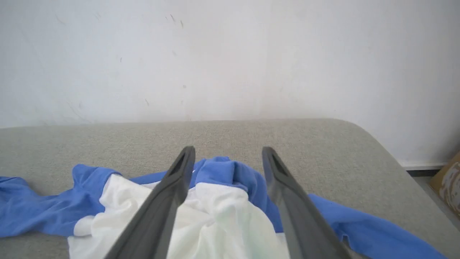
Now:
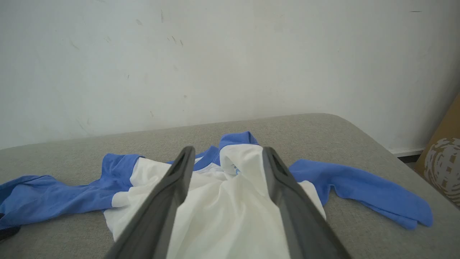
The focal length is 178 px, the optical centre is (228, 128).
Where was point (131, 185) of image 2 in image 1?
[103, 205]
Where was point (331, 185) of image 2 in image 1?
[344, 235]
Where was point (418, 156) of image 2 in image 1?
[436, 171]
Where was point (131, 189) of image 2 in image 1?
[98, 215]
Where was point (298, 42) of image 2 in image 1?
[322, 33]
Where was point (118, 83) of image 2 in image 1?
[108, 67]
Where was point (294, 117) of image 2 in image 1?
[306, 124]
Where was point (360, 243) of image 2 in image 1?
out of view
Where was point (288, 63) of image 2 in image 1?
[307, 57]
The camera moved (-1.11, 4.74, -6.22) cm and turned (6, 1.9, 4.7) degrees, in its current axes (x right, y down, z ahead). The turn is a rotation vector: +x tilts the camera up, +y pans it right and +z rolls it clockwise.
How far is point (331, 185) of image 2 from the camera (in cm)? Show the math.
In image 1: (344, 235)
Lens distortion: small
With the camera's turn undone = (344, 235) rotated by (-6, -1.9, -4.7) degrees = (353, 249)
Parallax in y = 249 − 185 = 64 px
Pixels from centre = 249 − 128 = 121 px
Depth = (focal length × move down − pixels from centre × move ahead) / parallax = (178 × 4.74 − 121 × (-6.22)) / 64 = (843.72 − (-752.62)) / 64 = 1596.34 / 64 = 24.9 cm
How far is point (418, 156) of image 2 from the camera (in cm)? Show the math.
In image 1: (436, 171)
Lens distortion: too large to triangulate
Depth ≈ 69.8 cm
